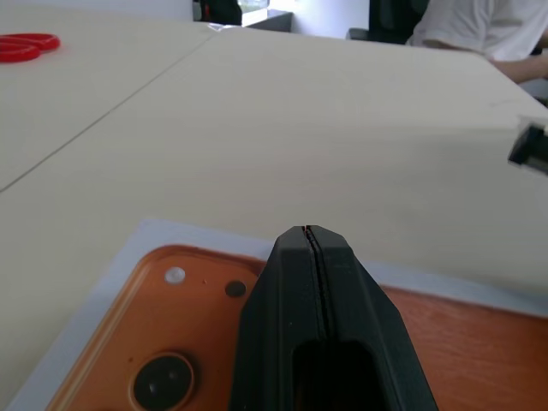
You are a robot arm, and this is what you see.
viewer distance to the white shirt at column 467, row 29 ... 888 mm.
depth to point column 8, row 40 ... 349 mm.
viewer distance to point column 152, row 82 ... 309 mm.
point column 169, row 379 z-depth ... 97 mm.
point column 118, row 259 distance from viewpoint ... 136 mm.
